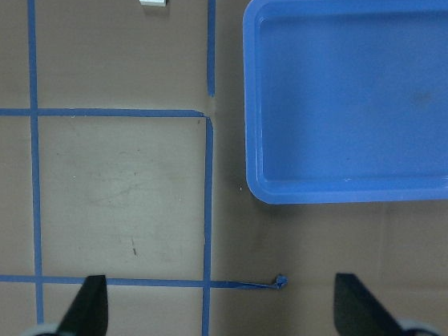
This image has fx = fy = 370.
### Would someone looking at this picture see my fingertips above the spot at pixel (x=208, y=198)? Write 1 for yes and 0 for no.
0.

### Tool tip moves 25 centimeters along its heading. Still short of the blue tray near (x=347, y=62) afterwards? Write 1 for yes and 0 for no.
1

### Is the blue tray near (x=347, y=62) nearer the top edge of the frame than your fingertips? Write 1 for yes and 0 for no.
1.

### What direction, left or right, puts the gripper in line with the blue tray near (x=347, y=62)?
My answer: right.

